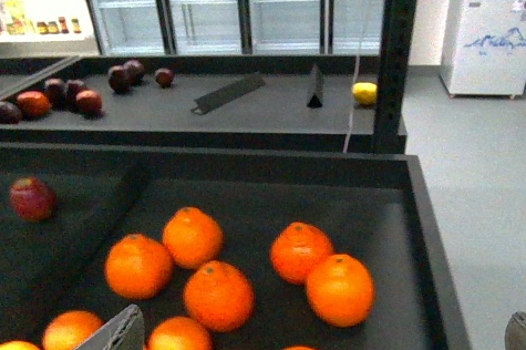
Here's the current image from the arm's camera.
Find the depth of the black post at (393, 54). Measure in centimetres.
Approximately 84.3 cm.
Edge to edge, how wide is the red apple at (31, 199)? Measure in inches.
Approximately 3.8 in.
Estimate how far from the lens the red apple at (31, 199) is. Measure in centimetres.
About 83.7 cm.
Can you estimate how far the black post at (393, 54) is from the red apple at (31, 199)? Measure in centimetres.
I get 74.7 cm.
